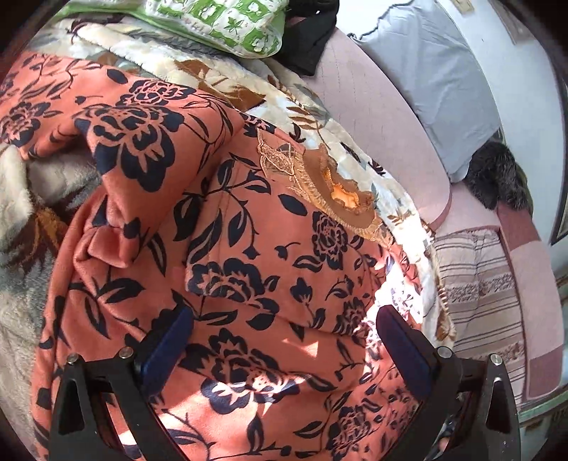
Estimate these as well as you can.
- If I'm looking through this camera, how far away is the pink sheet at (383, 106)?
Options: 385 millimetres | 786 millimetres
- 385 millimetres
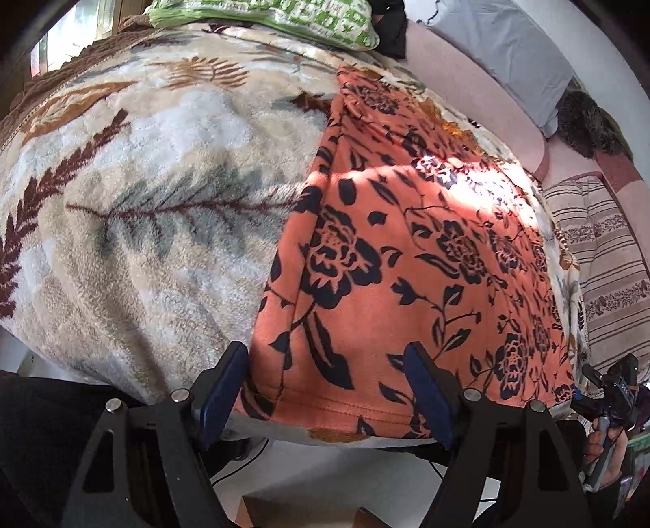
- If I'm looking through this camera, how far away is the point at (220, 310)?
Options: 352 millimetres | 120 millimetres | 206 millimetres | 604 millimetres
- 120 millimetres
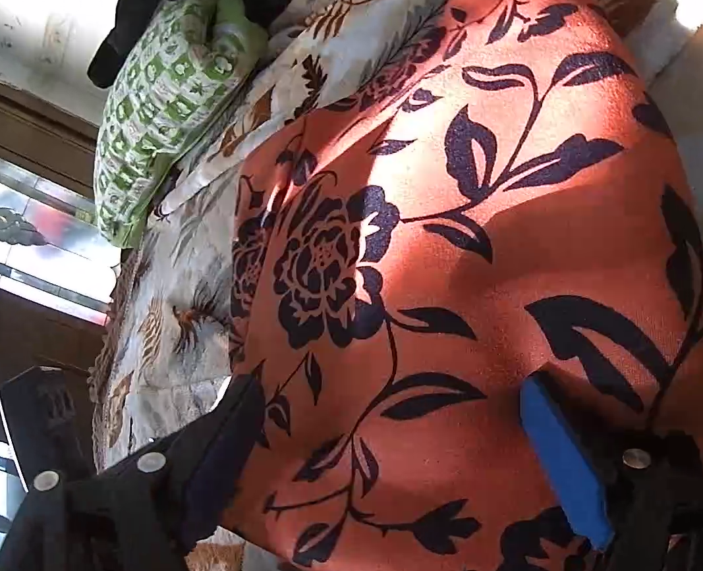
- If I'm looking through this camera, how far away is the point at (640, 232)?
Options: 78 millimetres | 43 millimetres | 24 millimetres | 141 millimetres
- 78 millimetres
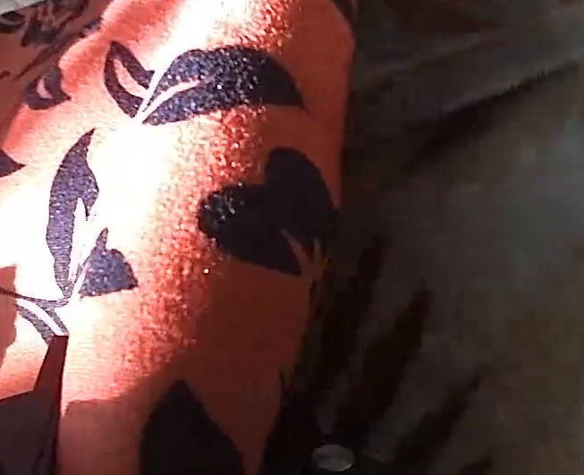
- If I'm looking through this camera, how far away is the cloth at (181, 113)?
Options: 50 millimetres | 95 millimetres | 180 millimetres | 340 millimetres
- 95 millimetres
